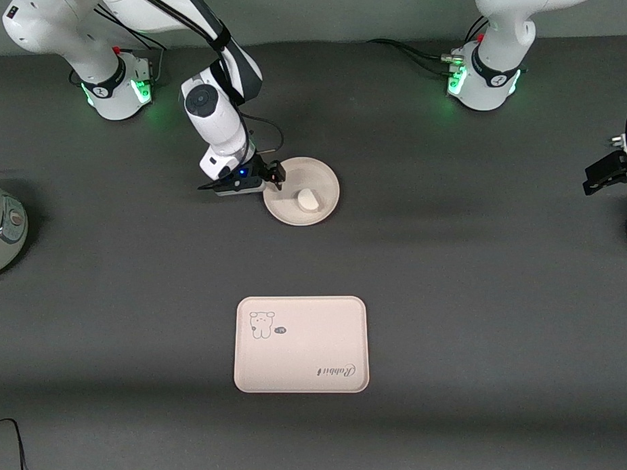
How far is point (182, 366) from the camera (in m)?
1.021
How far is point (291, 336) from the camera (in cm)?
103.3
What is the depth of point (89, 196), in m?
1.189
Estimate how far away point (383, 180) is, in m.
1.164
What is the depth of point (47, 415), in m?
0.998
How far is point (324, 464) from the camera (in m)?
0.938
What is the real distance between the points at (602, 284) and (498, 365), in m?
0.328
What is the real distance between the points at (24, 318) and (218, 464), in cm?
58.9
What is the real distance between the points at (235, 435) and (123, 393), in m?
0.274
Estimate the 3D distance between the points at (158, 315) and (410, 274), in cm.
61.8
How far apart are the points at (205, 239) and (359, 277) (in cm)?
40.1
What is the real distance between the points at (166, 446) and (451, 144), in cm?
102.7
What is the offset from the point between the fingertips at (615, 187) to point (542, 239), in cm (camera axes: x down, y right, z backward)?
7.6, 12.1, -40.6
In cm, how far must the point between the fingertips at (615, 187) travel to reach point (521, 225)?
43.1
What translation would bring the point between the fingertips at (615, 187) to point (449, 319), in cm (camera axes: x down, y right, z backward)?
26.4, -12.9, -34.9
